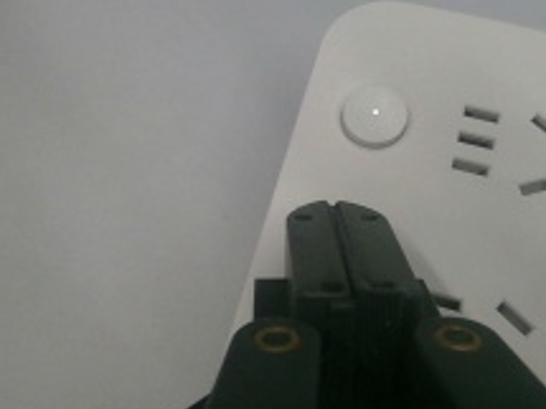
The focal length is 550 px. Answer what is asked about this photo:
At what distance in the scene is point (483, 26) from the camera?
0.127 metres

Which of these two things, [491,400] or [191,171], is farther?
[191,171]

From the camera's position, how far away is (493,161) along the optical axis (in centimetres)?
11.7

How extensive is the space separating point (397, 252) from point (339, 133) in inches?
1.90

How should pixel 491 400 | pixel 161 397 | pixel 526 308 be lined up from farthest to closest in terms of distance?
pixel 161 397 > pixel 526 308 > pixel 491 400

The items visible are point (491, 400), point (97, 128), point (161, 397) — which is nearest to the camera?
point (491, 400)

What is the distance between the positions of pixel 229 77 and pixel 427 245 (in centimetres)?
8.1

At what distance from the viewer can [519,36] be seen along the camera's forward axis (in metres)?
0.126

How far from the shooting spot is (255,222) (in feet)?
0.491

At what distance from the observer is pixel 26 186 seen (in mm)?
156

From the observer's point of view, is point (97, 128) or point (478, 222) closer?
point (478, 222)

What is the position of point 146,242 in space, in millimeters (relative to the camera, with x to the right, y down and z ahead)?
(-34, 10, 149)

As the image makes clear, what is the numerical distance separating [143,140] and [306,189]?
0.061 metres

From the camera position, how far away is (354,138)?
0.120 meters

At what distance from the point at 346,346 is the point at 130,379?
8.6 centimetres

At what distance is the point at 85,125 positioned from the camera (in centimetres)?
16.1

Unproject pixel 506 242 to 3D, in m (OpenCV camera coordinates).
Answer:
(0.047, 0.008, 0.112)

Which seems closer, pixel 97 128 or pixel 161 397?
pixel 161 397

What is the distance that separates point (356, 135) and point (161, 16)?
0.086 metres

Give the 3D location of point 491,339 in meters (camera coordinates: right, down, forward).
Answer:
(0.027, 0.017, 0.068)

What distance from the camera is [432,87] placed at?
4.86 inches

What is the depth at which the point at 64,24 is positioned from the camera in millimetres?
173

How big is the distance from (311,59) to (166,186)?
0.057 m
